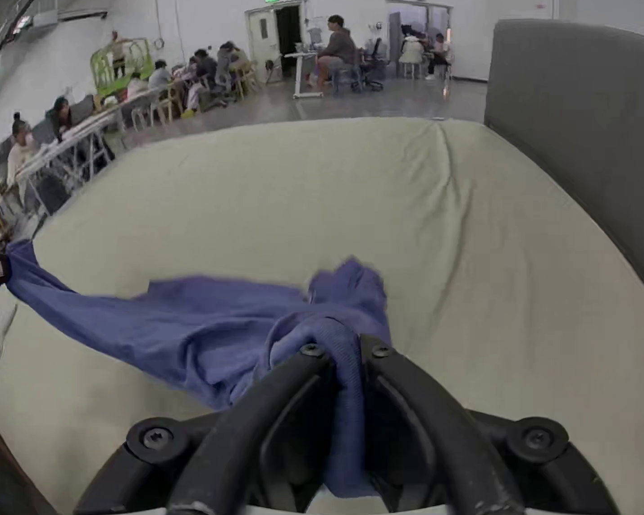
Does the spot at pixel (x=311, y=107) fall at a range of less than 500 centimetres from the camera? Yes.
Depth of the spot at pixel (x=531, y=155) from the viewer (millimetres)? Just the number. 623
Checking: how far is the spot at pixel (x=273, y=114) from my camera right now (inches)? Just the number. 118.5
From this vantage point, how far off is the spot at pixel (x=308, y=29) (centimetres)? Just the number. 437.7
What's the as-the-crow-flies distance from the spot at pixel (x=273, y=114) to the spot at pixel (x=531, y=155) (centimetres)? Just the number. 316.4
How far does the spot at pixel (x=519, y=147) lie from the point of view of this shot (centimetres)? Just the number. 68.5
